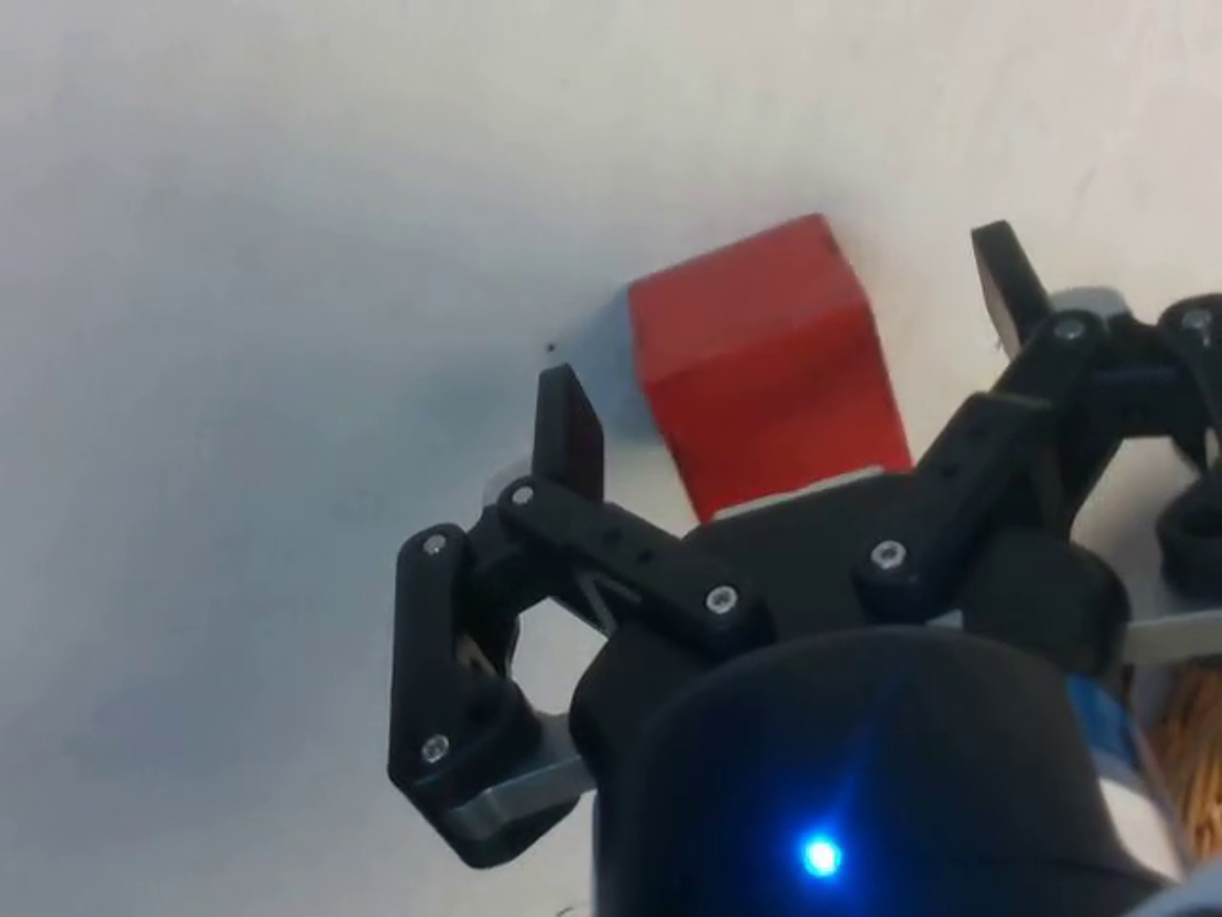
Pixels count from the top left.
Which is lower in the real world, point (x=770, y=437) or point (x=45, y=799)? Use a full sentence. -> Of point (x=770, y=437) and point (x=45, y=799), point (x=45, y=799) is lower.
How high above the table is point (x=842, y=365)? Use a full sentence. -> Measured up from the table, point (x=842, y=365) is at 5.1 centimeters.
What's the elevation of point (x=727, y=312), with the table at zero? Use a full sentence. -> Relative to the table, the height of point (x=727, y=312) is 3.3 centimeters.
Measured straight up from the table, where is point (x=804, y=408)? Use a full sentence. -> Measured up from the table, point (x=804, y=408) is at 5.1 centimeters.
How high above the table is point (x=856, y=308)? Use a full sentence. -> Measured up from the table, point (x=856, y=308) is at 5.0 centimeters.
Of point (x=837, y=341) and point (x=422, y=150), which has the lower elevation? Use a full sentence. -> The one that's lower is point (x=422, y=150).
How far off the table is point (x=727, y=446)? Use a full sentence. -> Point (x=727, y=446) is 5.0 centimeters above the table.
